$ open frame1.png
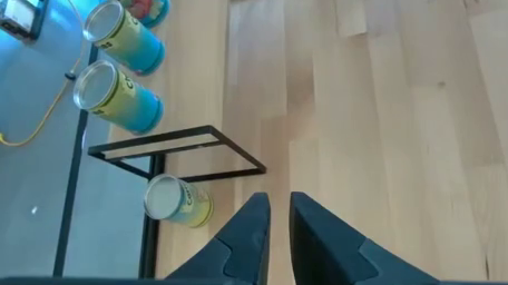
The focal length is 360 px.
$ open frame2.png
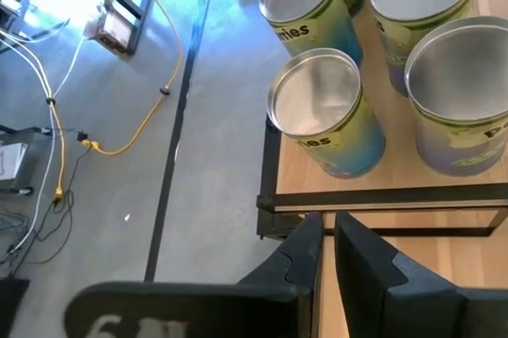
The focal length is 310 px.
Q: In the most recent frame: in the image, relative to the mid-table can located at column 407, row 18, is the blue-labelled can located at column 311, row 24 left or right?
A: left
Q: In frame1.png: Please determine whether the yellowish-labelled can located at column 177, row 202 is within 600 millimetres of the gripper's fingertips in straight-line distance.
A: yes
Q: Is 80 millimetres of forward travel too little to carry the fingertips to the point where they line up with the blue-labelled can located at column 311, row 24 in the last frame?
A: yes
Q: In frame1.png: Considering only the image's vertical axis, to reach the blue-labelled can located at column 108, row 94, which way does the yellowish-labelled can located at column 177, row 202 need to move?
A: up
